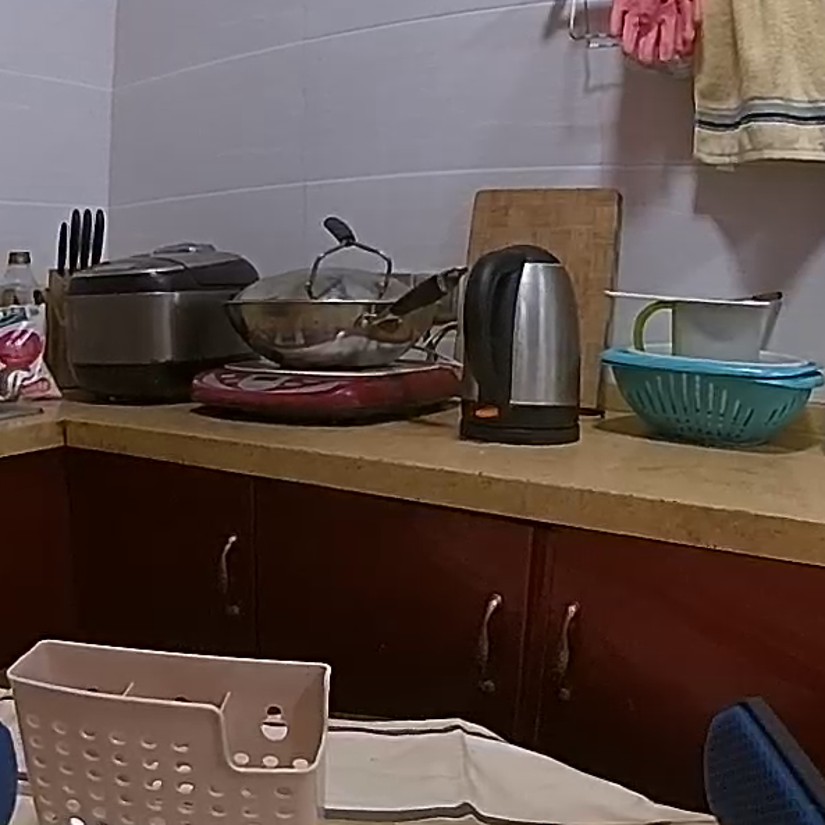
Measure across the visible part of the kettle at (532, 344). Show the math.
Actual span ≈ 14.2 cm
Edges: (462, 344), (579, 345)
Apparent span = sqrt((579 - 462)^2 + (345 - 344)^2) = 117 px
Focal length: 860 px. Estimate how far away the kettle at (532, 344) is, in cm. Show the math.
Distance = focal length * actual span / apparent span = 860 * 14.2 / 117 = 104.4 cm
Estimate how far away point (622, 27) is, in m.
1.066
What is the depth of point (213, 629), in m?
1.086
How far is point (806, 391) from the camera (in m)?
0.964
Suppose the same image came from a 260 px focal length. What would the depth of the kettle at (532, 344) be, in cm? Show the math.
Distance = focal length * actual span / apparent span = 260 * 14.2 / 117 = 31.6 cm
